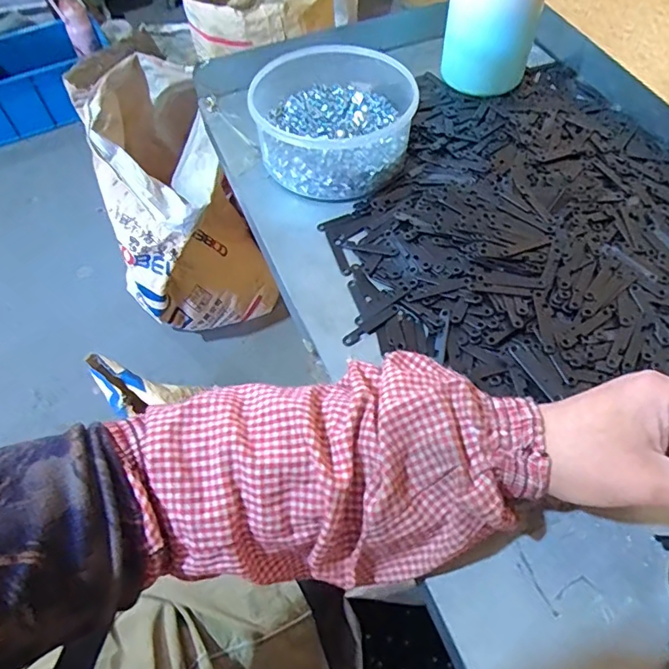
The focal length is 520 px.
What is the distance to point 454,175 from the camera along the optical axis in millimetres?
486

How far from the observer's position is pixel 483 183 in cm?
47.3

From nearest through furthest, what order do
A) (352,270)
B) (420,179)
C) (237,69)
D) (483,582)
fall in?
1. (483,582)
2. (352,270)
3. (420,179)
4. (237,69)

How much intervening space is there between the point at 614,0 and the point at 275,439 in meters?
1.567

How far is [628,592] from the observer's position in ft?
0.990

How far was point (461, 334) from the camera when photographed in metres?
0.390

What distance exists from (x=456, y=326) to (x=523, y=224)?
0.382 ft

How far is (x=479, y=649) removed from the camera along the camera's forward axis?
29.0 cm

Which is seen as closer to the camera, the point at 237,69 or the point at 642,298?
the point at 642,298

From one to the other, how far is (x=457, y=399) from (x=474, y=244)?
0.180 m

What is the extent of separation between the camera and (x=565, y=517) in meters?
0.327

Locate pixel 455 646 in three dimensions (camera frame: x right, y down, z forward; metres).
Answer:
(0.067, 0.174, 0.292)

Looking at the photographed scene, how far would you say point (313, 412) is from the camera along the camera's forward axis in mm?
300

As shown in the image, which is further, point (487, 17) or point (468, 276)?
point (487, 17)

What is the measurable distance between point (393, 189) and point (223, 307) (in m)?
0.956

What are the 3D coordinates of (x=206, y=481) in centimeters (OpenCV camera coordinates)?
(-6.9, 7.9, 28.2)

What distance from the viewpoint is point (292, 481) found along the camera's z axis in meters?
0.284

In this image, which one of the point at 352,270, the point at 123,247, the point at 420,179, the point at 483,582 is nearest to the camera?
the point at 483,582

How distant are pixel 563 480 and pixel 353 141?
341 mm

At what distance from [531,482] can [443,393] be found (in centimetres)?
6.5

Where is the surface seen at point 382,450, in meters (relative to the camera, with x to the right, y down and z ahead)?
(0.025, 0.061, 0.276)

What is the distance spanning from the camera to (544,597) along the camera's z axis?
0.301 m

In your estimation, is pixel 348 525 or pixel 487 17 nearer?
pixel 348 525
